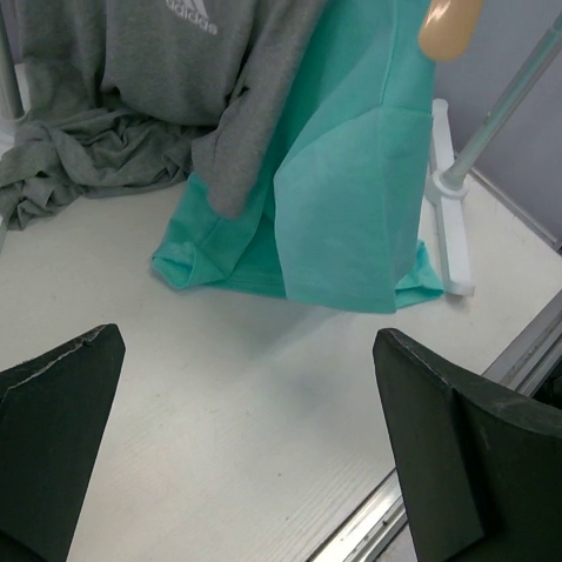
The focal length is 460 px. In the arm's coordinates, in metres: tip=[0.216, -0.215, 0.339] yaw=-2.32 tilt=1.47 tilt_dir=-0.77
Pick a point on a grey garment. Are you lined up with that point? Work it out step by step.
Grey garment: at (152, 88)
Spot straight below the gripper: (173, 494)
Error right in the image: about -0.078 m
Error up in the image: about 0.388 m
Image right, in the arm's axes = (cos(yaw), sin(yaw)) = (cos(-2.32), sin(-2.32)) = (-0.681, -0.732)
Image up, in the arm's axes = (-sin(yaw), cos(yaw)) = (0.732, -0.681)
Move = error right * image right + error up * image up = -0.078 * (-0.681, -0.732) + 0.388 * (0.732, -0.681) = (0.337, -0.207) m
New position = tip + move = (0.216, -0.215) + (0.337, -0.207) = (0.553, -0.422) m
Distance to move = sqrt(0.337^2 + (-0.207)^2) = 0.395 m
Lined up (within 0.02 m)? 0.395 >= 0.02, so no
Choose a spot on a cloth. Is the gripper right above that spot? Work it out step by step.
Cloth: at (325, 233)
Spot straight below the gripper: (173, 494)
Error right in the image: about 0.076 m
Error up in the image: about 0.146 m
Image right, in the arm's axes = (cos(yaw), sin(yaw)) = (cos(-2.32), sin(-2.32)) = (-0.681, -0.732)
Image up, in the arm's axes = (-sin(yaw), cos(yaw)) = (0.732, -0.681)
Move = error right * image right + error up * image up = 0.076 * (-0.681, -0.732) + 0.146 * (0.732, -0.681) = (0.055, -0.155) m
New position = tip + move = (0.216, -0.215) + (0.055, -0.155) = (0.271, -0.370) m
Distance to move = sqrt(0.055^2 + (-0.155)^2) = 0.164 m
Lined up (within 0.02 m)? 0.164 >= 0.02, so no
